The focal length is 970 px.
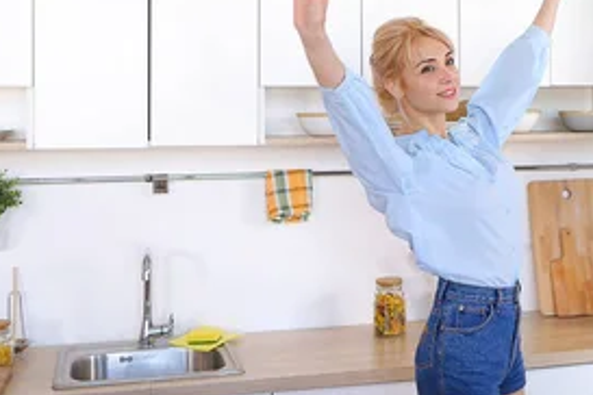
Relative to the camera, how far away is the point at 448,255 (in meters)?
2.07

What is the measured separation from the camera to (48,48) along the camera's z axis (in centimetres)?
259

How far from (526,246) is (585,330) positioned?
388 millimetres

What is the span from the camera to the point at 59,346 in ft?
9.52

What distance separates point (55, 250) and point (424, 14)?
1.27 metres

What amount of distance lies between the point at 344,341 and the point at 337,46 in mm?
849

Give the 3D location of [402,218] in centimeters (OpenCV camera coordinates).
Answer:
(22, 4, 201)

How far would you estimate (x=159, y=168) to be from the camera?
2.94 m

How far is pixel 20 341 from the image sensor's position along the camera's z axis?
9.31ft

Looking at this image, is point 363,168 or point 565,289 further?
point 565,289

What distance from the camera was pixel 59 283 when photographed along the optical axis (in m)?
2.90

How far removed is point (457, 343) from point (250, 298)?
1031 mm

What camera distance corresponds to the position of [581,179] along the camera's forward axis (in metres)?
3.14

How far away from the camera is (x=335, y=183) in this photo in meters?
3.04

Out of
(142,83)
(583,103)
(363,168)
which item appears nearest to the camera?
(363,168)

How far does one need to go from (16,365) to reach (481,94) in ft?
4.68

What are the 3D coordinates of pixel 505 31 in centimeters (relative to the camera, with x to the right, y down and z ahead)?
(61, -48, 278)

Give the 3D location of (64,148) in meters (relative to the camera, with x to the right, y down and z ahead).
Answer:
(-0.61, -0.13, 2.63)

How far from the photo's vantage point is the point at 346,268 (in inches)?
120

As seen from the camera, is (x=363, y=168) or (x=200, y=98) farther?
(x=200, y=98)

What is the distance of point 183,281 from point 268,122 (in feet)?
1.77

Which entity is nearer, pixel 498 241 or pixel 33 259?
pixel 498 241

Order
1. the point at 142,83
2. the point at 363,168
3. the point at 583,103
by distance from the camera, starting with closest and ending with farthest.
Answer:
1. the point at 363,168
2. the point at 142,83
3. the point at 583,103
